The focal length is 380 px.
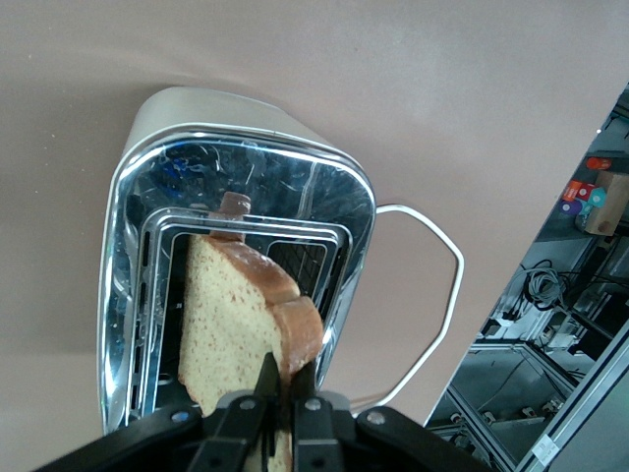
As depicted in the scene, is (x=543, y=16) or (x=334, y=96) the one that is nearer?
(x=334, y=96)

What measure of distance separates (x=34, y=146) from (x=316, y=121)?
0.245 metres

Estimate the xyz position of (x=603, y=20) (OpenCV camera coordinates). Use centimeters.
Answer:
(33.5, -25.4, 44.2)

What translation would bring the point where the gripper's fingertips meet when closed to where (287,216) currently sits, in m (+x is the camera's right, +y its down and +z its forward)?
(-0.006, -0.071, 0.050)

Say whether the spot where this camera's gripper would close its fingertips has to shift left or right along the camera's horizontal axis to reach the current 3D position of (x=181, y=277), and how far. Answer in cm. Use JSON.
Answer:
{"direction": "left", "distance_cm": 6.5}

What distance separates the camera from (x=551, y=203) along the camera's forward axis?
55.3cm

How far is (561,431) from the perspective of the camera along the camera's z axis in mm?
1072

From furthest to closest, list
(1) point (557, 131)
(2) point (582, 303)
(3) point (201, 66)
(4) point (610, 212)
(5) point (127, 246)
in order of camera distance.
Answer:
(2) point (582, 303) → (4) point (610, 212) → (1) point (557, 131) → (3) point (201, 66) → (5) point (127, 246)

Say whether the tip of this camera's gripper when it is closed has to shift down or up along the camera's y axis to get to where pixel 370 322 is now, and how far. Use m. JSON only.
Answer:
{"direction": "down", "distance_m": 0.059}

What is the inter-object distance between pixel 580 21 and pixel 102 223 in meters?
0.559

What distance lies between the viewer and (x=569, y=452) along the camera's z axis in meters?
1.088

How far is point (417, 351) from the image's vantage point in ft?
1.978

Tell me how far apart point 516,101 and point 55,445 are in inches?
26.95

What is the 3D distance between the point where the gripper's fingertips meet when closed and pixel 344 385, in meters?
0.453

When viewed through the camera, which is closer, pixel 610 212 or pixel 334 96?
pixel 334 96

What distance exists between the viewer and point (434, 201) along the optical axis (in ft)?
1.567

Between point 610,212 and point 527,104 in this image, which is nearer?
point 527,104

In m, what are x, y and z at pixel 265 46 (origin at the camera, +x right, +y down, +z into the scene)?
(-0.045, -0.168, 0.333)

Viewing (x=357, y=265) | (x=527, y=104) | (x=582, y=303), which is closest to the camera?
(x=357, y=265)

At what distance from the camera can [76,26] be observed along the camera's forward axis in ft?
0.926

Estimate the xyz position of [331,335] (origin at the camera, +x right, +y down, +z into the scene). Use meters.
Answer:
(0.010, 0.069, 0.268)

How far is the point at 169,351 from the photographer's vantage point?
9.38 inches

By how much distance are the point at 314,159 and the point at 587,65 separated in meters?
0.452

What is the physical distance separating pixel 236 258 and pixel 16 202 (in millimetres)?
265

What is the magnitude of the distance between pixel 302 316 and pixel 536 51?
0.453 metres

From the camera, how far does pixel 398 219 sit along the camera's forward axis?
0.471m

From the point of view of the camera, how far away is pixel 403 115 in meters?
0.409
